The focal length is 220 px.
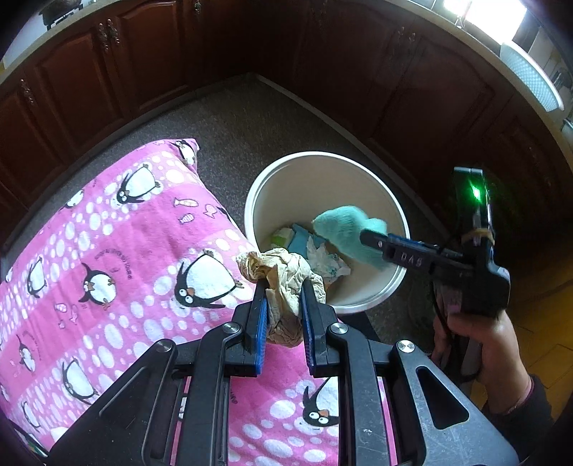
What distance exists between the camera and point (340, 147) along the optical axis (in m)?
1.022

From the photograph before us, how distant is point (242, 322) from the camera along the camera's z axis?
83mm

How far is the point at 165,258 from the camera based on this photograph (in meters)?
0.176

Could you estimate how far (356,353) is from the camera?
6.3 cm

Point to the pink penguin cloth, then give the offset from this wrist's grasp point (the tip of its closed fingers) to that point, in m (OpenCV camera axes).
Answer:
(125,233), offset (-0.155, -0.036, 0.047)

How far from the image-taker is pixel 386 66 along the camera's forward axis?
1.948 ft

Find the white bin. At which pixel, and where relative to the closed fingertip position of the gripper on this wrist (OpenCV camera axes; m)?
(361, 305), offset (0.103, 0.057, 0.134)

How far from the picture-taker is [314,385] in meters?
0.139

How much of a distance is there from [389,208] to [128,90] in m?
1.178

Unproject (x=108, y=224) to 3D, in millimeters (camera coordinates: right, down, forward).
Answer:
(-183, -10, 178)

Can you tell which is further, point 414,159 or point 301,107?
point 301,107

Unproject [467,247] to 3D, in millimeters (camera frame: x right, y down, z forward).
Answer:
(148, 10, 131)

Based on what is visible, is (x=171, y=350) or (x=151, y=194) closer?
(x=171, y=350)

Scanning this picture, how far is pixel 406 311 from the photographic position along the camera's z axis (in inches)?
28.12

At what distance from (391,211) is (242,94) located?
1192 mm

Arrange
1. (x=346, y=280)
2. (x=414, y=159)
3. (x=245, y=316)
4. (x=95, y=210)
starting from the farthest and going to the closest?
(x=414, y=159) > (x=346, y=280) > (x=95, y=210) > (x=245, y=316)

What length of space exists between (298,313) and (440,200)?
100.1 centimetres

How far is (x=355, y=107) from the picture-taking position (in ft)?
2.804

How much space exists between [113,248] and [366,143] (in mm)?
1066

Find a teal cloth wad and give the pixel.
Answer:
[345, 229]

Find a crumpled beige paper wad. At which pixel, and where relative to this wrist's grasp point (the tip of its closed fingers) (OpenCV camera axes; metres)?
[283,276], offset (0.000, -0.014, -0.023)
